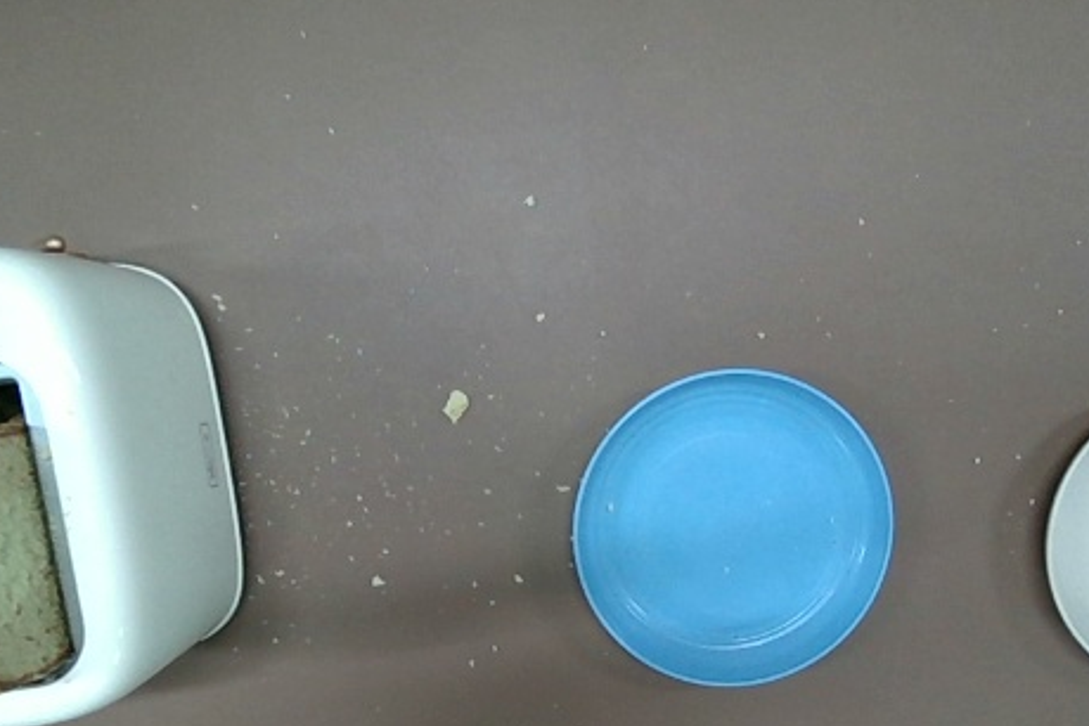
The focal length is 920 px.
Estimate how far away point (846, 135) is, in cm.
55.3
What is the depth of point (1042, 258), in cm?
56.8
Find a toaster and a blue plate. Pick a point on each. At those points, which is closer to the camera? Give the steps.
Toaster: at (145, 476), depth ≈ 44.0 cm
Blue plate: at (732, 528), depth ≈ 58.0 cm
Compare the depths: 44.0 < 58.0
Closer to the camera: toaster
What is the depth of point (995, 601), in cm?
59.7
